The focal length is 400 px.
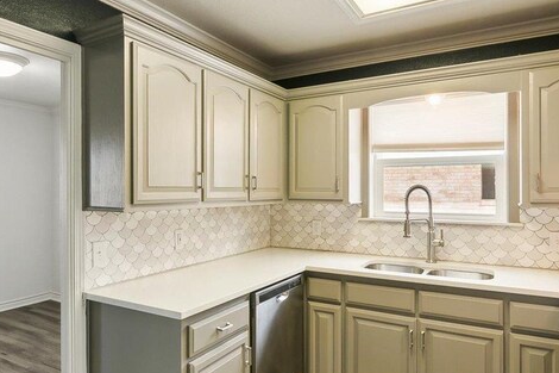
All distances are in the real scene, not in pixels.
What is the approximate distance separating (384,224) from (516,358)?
48.1 inches

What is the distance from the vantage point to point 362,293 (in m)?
2.51

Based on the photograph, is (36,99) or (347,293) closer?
(347,293)

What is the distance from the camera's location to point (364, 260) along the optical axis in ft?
9.63

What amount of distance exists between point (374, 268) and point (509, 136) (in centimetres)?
128

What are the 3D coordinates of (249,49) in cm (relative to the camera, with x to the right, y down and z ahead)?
(-24, -107, 312)

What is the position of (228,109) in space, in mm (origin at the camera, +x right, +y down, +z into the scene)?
(-327, -496, 2556)

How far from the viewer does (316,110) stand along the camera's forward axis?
312 cm

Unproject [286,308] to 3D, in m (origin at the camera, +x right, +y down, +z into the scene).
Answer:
(0.04, 0.75, 2.47)

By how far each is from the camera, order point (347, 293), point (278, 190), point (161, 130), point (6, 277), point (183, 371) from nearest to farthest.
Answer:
point (183, 371), point (161, 130), point (347, 293), point (278, 190), point (6, 277)

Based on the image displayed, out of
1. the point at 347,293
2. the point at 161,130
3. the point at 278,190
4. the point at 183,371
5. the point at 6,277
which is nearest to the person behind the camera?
the point at 183,371

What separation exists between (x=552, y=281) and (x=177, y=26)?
2.66 m

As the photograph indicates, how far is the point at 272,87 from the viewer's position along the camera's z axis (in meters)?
3.05

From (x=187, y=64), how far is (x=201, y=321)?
4.45ft

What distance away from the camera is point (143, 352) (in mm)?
1798

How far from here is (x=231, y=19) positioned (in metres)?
2.57

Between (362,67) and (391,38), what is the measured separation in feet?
1.16

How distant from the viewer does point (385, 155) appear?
10.6ft

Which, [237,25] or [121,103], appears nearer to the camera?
[121,103]

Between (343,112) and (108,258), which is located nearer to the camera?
(108,258)

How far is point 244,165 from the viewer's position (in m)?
2.72

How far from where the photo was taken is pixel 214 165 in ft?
7.96

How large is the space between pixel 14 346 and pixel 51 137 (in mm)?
2703
